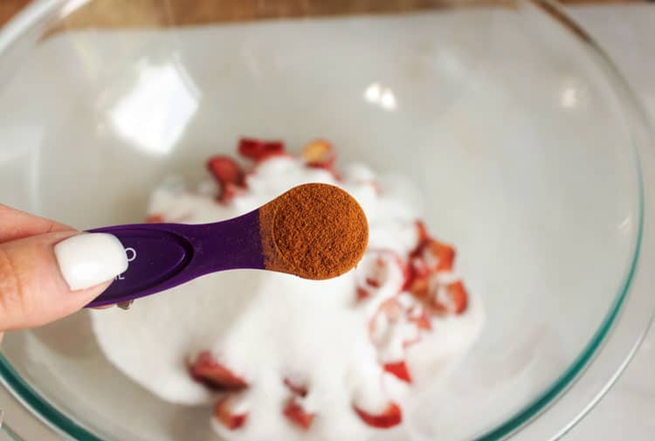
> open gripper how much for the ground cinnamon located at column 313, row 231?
21 mm
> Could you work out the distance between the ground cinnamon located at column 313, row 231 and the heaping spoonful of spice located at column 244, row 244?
18 mm
